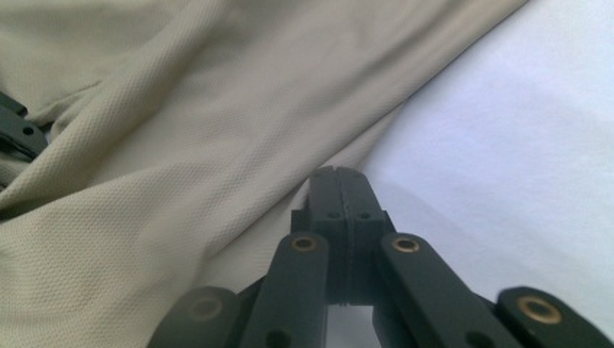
How far off is point (252, 276) from whoever took this picture?
9.2 cm
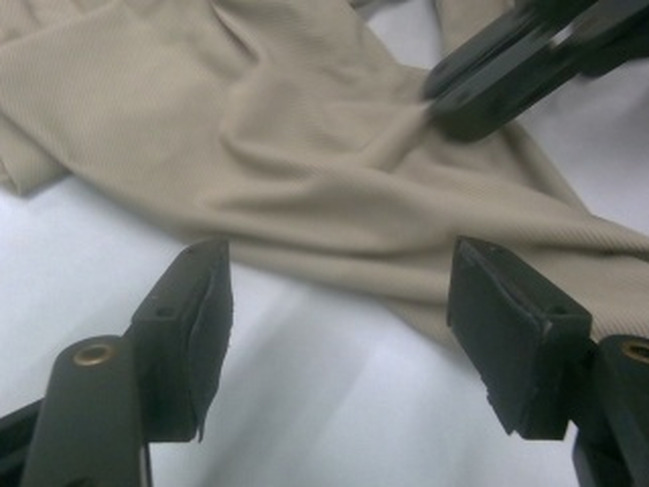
How far off is point (71, 161) from whoever took this picture?
13.5 cm
